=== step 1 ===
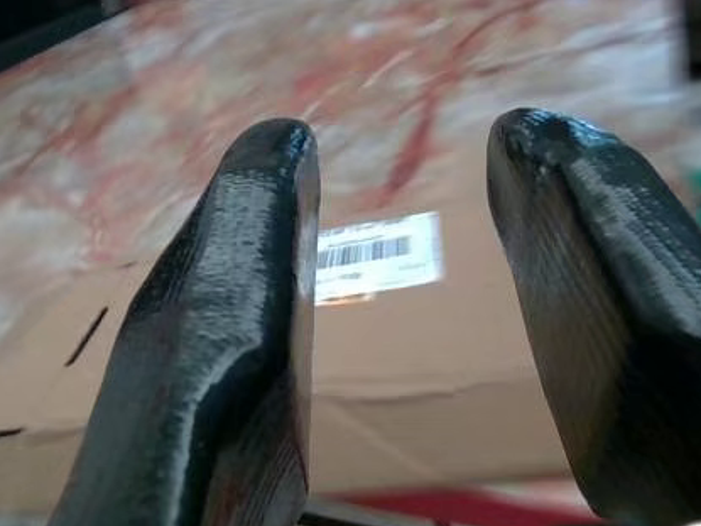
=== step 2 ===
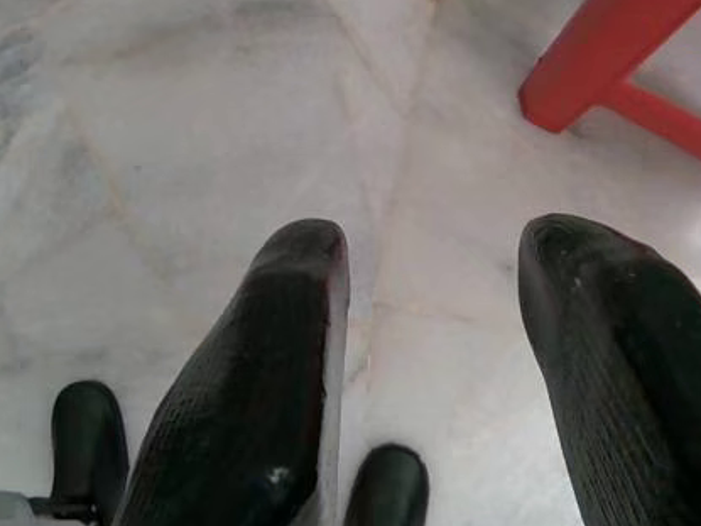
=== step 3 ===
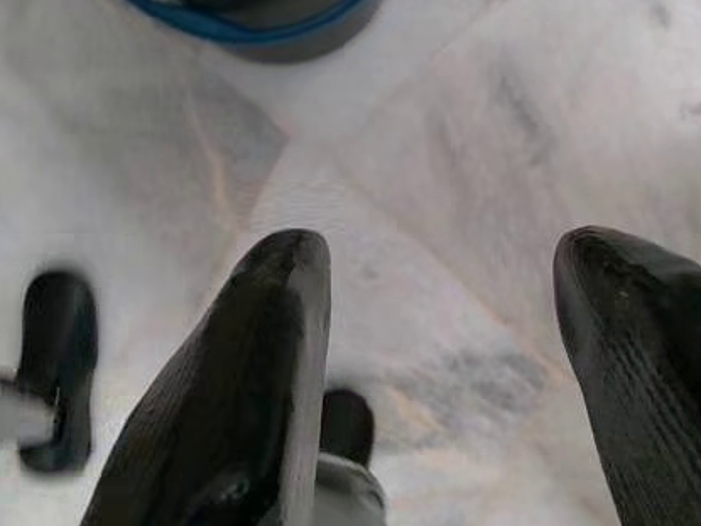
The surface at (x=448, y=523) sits 66.9cm from the camera.
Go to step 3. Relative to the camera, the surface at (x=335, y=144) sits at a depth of 66.6cm.
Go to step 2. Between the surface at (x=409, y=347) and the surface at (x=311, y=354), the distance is 63.0cm.
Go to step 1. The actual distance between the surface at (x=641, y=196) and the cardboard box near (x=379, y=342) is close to 18.7cm.
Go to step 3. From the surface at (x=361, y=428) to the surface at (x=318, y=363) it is 57.8cm.
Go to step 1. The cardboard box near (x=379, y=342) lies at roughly 25.0cm from the camera.
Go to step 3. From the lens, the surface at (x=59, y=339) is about 63.4cm away.
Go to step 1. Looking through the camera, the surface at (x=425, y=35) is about 58.0cm away.
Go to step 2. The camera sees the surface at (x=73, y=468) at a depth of 65.4cm.
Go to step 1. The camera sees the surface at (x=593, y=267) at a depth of 6.6cm.
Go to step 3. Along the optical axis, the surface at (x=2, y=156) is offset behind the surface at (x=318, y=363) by 59.4cm.
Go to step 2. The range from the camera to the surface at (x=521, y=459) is 67.0cm.
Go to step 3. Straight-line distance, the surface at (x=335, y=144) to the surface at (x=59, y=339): 31.5cm.
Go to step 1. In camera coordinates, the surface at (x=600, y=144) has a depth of 7.5cm.
